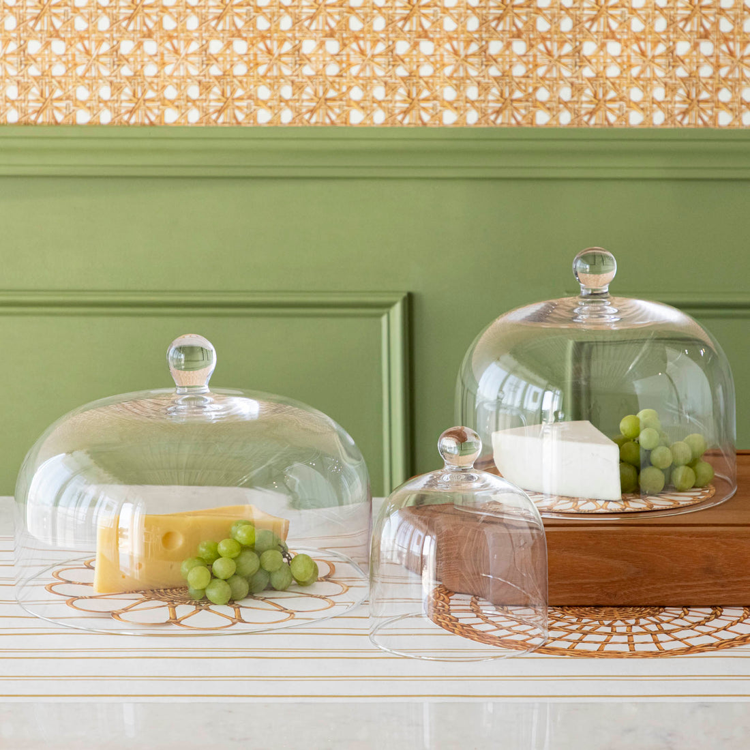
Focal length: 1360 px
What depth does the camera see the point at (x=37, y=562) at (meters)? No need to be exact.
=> 1.22 m
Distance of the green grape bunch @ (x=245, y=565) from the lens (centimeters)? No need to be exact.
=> 115 cm
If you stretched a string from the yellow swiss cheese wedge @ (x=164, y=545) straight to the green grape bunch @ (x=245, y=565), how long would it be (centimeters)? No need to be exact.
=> 7 cm
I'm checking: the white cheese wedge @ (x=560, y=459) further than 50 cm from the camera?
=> yes
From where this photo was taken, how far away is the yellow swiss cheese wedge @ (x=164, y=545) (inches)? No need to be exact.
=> 45 in
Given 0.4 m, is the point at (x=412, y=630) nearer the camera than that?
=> no
